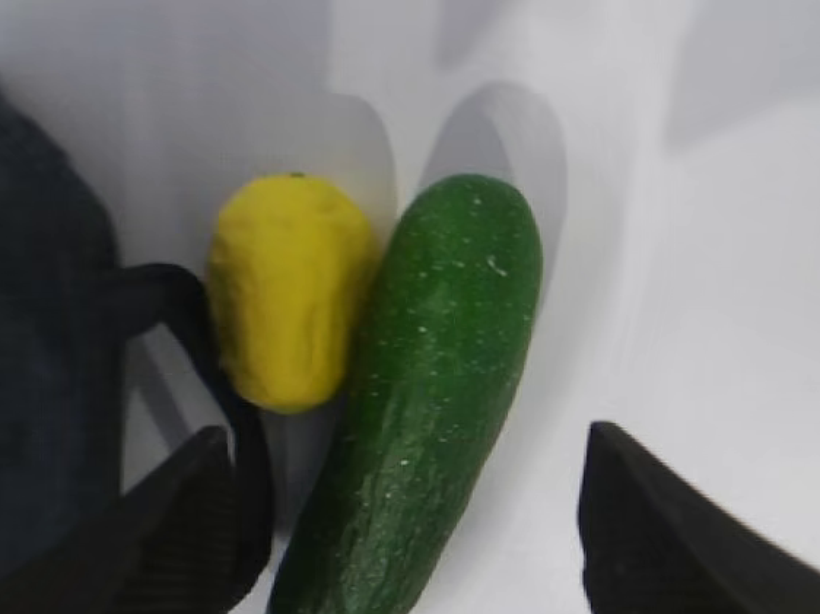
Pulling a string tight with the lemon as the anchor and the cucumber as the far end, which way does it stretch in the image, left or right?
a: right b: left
a: right
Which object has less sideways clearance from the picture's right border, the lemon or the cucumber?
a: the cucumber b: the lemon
a: the cucumber
